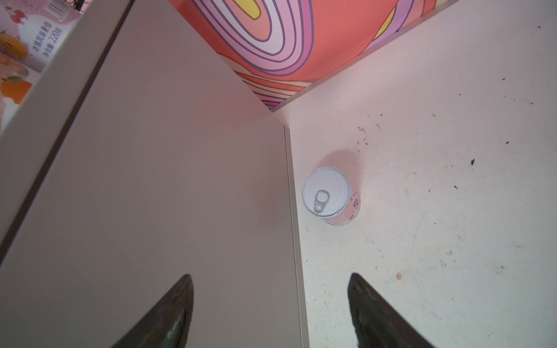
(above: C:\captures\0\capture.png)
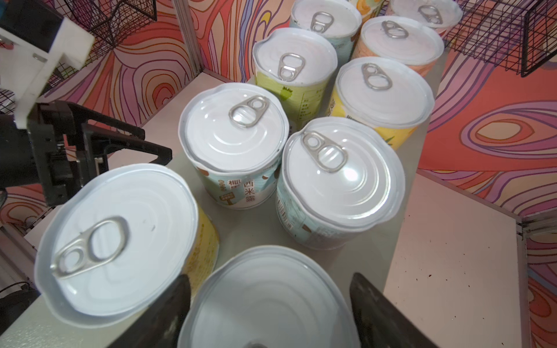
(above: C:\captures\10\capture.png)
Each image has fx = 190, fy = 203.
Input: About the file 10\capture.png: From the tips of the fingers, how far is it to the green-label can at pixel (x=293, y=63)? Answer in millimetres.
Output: Approximately 161 millimeters
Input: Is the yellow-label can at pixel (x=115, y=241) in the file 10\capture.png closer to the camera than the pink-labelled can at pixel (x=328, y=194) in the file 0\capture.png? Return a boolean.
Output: True
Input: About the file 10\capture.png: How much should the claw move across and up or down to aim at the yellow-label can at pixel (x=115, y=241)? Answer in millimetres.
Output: 76 millimeters left and 14 millimeters up
